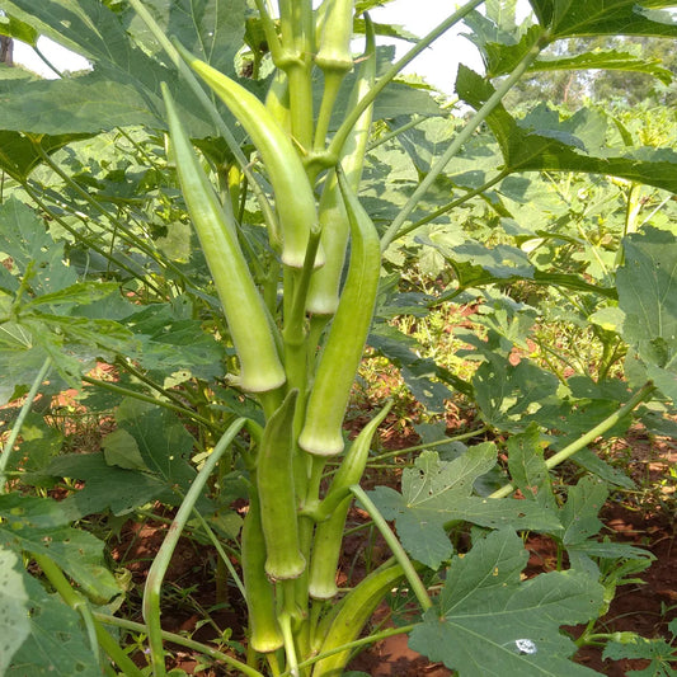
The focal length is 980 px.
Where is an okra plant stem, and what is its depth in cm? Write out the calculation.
Position in the image: (172, 545)
Edge pixels: (154, 672), (240, 418)
Size in pixels = sqrt((240 - 154)^2 + (672 - 418)^2) = 268 px
Real size: about 11.5 cm
Depth = focal length * real size / size in pixels = 980 * 11.5 / 268 = 42.1 cm
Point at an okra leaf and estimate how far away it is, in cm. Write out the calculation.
Position in the image: (506, 612)
Edge pixels: (414, 628), (597, 610)
Size in pixels = sqrt((597 - 414)^2 + (628 - 610)^2) = 184 px
Real size: about 8.4 cm
Depth = focal length * real size / size in pixels = 980 * 8.4 / 184 = 44.7 cm
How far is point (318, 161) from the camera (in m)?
0.474
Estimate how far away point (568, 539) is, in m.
0.557
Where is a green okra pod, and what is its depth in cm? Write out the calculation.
Position in the image: (226, 266)
Edge pixels: (163, 85), (269, 388)
Size in pixels = sqrt((269 - 163)^2 + (388 - 85)^2) = 321 px
Real size: about 15.7 cm
Depth = focal length * real size / size in pixels = 980 * 15.7 / 321 = 47.9 cm
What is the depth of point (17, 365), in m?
0.472
